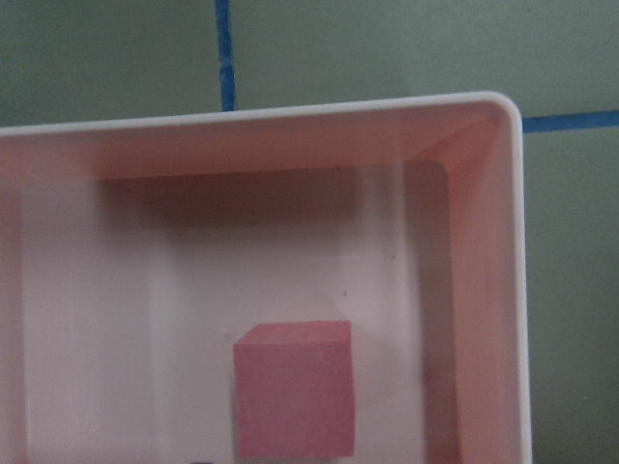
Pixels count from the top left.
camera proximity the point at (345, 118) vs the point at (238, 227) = point at (345, 118)
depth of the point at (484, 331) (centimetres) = 24.1
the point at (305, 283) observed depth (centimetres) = 30.3
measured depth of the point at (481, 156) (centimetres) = 23.2
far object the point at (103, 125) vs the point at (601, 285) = point at (601, 285)
